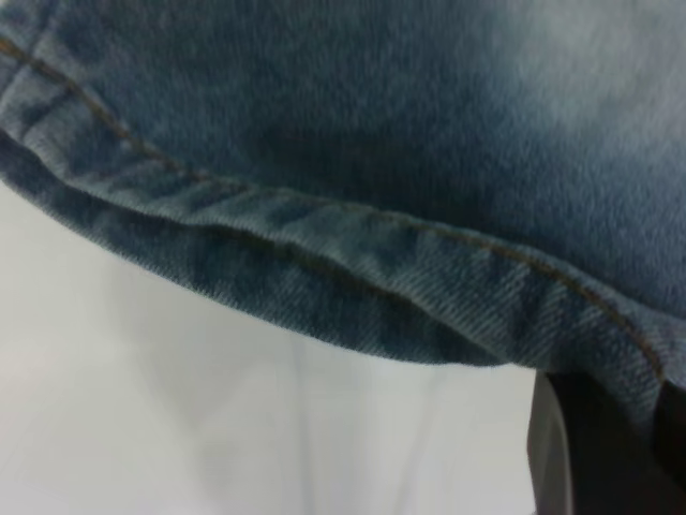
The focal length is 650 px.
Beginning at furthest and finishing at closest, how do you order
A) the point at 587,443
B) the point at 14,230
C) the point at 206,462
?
the point at 206,462 → the point at 14,230 → the point at 587,443

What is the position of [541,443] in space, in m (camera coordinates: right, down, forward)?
(0.035, 0.032, 0.120)

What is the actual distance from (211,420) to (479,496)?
0.406ft

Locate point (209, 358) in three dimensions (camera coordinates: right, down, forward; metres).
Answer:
(-0.052, 0.035, 0.245)

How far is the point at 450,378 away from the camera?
0.269m

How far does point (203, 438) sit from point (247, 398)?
2.3 cm

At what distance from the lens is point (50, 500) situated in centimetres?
25.0

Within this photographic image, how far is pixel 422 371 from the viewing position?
0.265 meters

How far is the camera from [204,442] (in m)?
0.256

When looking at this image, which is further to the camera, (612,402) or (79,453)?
(79,453)

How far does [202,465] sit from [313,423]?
0.046m

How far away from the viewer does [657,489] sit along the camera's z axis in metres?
0.086

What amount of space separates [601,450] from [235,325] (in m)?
0.167

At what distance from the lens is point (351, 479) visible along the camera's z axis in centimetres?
27.5

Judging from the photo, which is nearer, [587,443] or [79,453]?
[587,443]

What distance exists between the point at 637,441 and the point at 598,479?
14 millimetres

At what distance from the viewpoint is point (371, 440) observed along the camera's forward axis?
0.271 m

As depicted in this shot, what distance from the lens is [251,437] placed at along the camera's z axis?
259mm

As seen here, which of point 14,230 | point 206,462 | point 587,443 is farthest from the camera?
point 206,462

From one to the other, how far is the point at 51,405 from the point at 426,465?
150 millimetres

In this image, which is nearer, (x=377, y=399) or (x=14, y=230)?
(x=14, y=230)

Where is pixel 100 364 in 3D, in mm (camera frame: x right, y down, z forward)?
(-89, 36, 237)

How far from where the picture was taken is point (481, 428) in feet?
0.918
